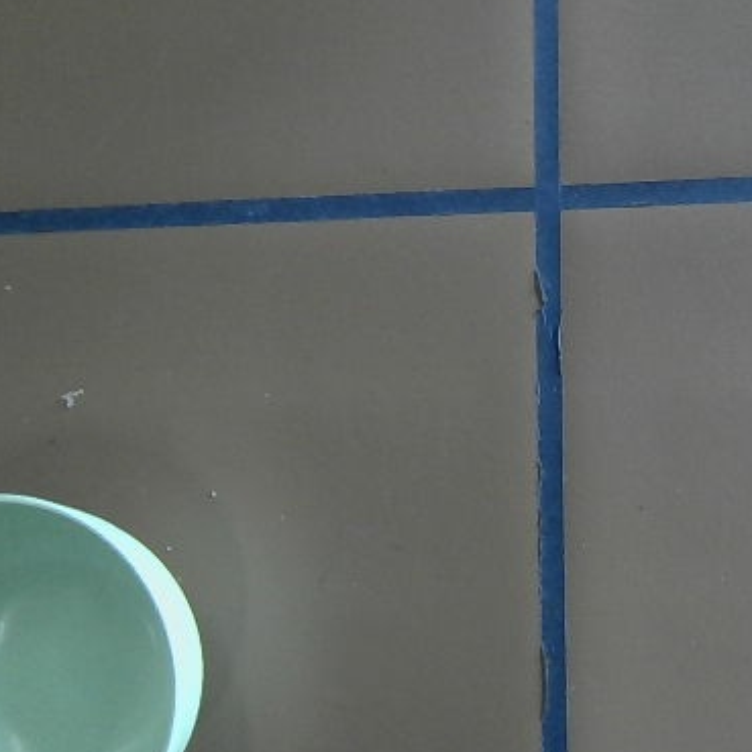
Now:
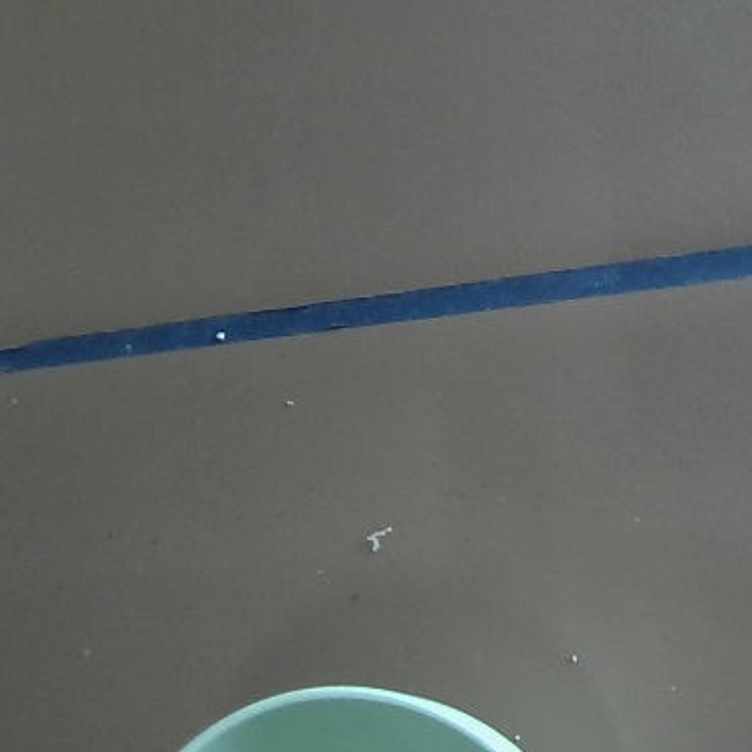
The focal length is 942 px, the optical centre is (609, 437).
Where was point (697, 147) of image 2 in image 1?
[333, 113]
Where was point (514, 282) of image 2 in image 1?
[187, 205]
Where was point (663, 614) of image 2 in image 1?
[279, 464]
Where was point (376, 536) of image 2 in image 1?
[70, 396]
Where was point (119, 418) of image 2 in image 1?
out of view
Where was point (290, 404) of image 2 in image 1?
[9, 287]
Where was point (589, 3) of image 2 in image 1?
out of view
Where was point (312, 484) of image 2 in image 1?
[23, 351]
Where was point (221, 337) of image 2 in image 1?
out of view
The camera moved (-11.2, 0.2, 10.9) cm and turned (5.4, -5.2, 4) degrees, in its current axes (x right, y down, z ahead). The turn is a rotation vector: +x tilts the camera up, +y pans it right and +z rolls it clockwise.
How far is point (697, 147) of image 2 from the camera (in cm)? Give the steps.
Same point in image 1: (333, 113)
Lens distortion: small
Corrected for the turn = (333, 113) rotated by (-5.4, 5.2, -4) degrees = (412, 231)
Shift in x = 412 - 697 = -285 px
Pixels from centre = 412 - 609 = -197 px
Depth = (focal length * move right - pixels from centre * move ahead) / shift = (942 * (-11.2) - (-197) * 10.9) / (-285) = (-10550.4 - (-2147.3)) / (-285) = -8403.1 / (-285) = 29.5 cm
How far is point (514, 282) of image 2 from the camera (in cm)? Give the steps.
Same point in image 1: (187, 205)
Lens distortion: small
Corrected for the turn = (187, 205) rotated by (-5.4, 5.2, -4) degrees = (281, 329)
Shift in x = 281 - 514 = -233 px
Pixels from centre = 281 - 609 = -328 px
Depth = (focal length * move right - pixels from centre * move ahead) / shift = (942 * (-11.2) - (-328) * 10.9) / (-233) = (-10550.4 - (-3575.2)) / (-233) = -6975.2 / (-233) = 29.9 cm
